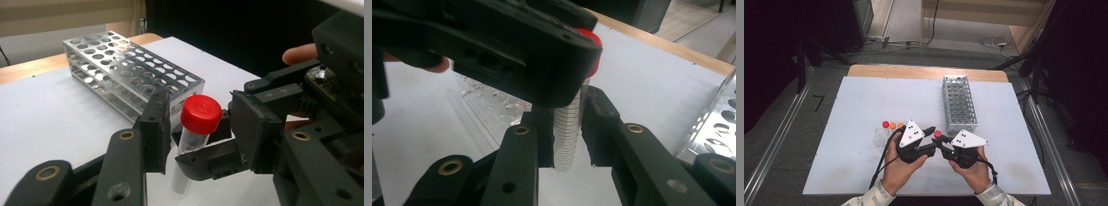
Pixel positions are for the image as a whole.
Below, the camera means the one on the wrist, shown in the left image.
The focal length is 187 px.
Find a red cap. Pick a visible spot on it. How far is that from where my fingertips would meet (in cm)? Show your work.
Where the fingertips would meet: at (198, 106), depth ~ 11.2 cm
Red cap: at (200, 113), depth ~ 9.3 cm
Forward = object depth - fingertip depth = 9.3 - 11.2 = -1.9 cm
Right of the fingertips ~ -0.1 cm
Down from the fingertips ~ 0.3 cm
Straight-line distance = sqrt(forward**2 + right**2 + down**2) = sqrt((-1.9)**2 + (-0.1)**2 + 0.3**2) = 1.9 cm
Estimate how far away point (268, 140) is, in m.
0.08
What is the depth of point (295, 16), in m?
0.86
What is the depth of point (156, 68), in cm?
29.9
